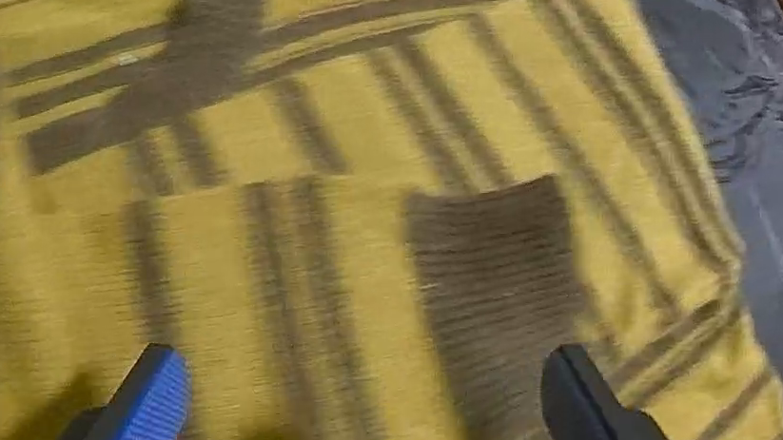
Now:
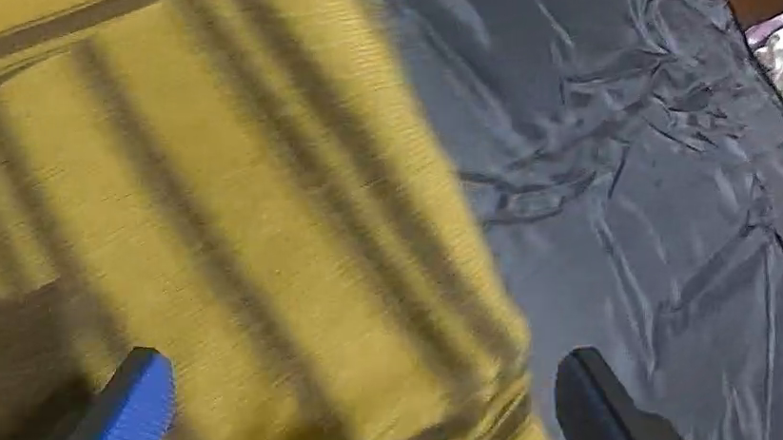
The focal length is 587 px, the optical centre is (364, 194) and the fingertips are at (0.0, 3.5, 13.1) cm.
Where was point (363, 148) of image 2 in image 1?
[663, 117]
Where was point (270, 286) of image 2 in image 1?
[623, 201]
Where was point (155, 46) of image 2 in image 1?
[526, 29]
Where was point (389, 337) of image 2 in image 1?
[681, 241]
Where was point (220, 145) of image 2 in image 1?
[580, 105]
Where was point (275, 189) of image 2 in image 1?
[618, 138]
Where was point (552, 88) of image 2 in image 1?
[716, 95]
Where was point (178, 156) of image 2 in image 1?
[554, 109]
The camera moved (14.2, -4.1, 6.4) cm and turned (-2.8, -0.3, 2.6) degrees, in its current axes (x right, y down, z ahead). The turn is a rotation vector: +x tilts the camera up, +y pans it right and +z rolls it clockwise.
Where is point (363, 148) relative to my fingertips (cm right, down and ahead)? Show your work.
Same point in image 1: (663, 117)
Lens distortion: too large to triangulate
Estimated depth: about 18.9 cm
Right of the camera = (x - centre x) * depth / focal length = (363 - 364) * 18.9 / 587 = 0.0 cm
Down from the camera = (y - centre y) * depth / focal length = (148 - 194) * 18.9 / 587 = -1.5 cm
From the fingertips = (right, down, depth) - fingertips = (0.0, -1.5, 18.9) - (0.0, 3.5, 13.1) = (0.0, -5.0, 5.8) cm
Is that point where the fingertips would close? no
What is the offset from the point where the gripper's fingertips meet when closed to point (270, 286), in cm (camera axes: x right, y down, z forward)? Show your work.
Same point in image 1: (623, 201)
Lens distortion: too large to triangulate
Estimated depth: about 17.1 cm
Right of the camera = (x - centre x) * depth / focal length = (270 - 364) * 17.1 / 587 = -2.7 cm
Down from the camera = (y - centre y) * depth / focal length = (286 - 194) * 17.1 / 587 = 2.7 cm
From the fingertips = (right, down, depth) - fingertips = (-2.7, 2.7, 17.1) - (0.0, 3.5, 13.1) = (-2.7, -0.8, 4.0) cm
Is that point where the fingertips would close? no
